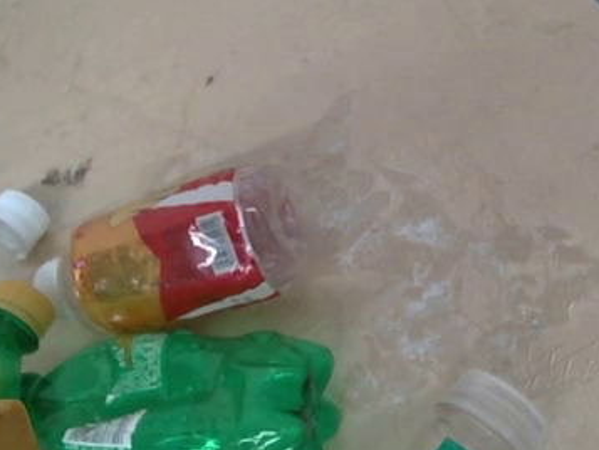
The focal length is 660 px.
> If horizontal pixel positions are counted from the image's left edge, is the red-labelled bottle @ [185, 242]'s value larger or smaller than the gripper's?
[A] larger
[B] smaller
B
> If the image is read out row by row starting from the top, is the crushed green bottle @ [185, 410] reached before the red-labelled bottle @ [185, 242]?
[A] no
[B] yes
A
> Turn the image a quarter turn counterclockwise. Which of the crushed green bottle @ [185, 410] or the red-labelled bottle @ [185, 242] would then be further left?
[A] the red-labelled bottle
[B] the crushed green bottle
A
